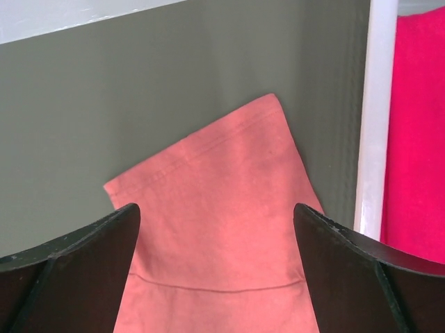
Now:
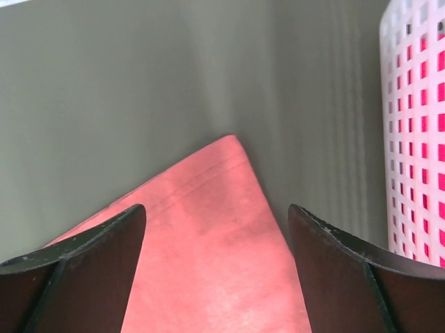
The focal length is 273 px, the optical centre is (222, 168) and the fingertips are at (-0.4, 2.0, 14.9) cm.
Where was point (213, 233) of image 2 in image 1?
[254, 159]
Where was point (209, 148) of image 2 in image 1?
[255, 102]
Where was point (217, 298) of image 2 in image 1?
[253, 207]
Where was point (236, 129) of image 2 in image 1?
[274, 89]
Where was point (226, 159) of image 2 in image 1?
[266, 108]
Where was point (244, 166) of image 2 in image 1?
[278, 113]
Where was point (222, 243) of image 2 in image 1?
[260, 167]
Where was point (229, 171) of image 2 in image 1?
[268, 116]
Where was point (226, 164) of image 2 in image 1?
[266, 112]
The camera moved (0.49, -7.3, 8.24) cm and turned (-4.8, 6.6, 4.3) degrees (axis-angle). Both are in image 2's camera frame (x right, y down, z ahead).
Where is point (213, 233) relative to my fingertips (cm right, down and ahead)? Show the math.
In image 1: (254, 159)
Lens distortion: small
Corrected for the turn = (254, 159) rotated by (4.8, -6.6, -4.3) degrees = (221, 135)
Parallax in y = 135 - 233 = -98 px
Pixels from centre = 135 - 168 = -33 px
Depth = (focal length * move down - pixels from centre * move ahead) / parallax = (273 * (-7.3) - (-33) * 8.24) / (-98) = (-1992.9 - (-271.92)) / (-98) = -1720.98 / (-98) = 17.6 cm
Right of the camera = (x - centre x) * depth / focal length = (213 - 222) * 17.6 / 273 = -0.6 cm
Down from the camera = (y - centre y) * depth / focal length = (233 - 168) * 17.6 / 273 = 4.2 cm
Offset = (right, down, depth) - fingertips = (-0.6, 4.2, 17.6) - (-0.4, 2.0, 14.9) = (-0.2, 2.2, 2.7) cm
Between the fingers? no
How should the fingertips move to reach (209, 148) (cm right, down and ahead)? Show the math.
In image 1: (255, 102)
Lens distortion: small
Corrected for the turn = (255, 102) rotated by (4.8, -6.6, -4.3) degrees = (218, 77)
Parallax in y = 77 - 148 = -71 px
Pixels from centre = 77 - 168 = -91 px
Depth = (focal length * move down - pixels from centre * move ahead) / parallax = (273 * (-7.3) - (-91) * 8.24) / (-71) = (-1992.9 - (-749.84)) / (-71) = -1243.06 / (-71) = 17.5 cm
Right of the camera = (x - centre x) * depth / focal length = (209 - 222) * 17.5 / 273 = -0.8 cm
Down from the camera = (y - centre y) * depth / focal length = (148 - 168) * 17.5 / 273 = -1.3 cm
Offset = (right, down, depth) - fingertips = (-0.8, -1.3, 17.5) - (-0.4, 2.0, 14.9) = (-0.4, -3.3, 2.6) cm
Between the fingers? no
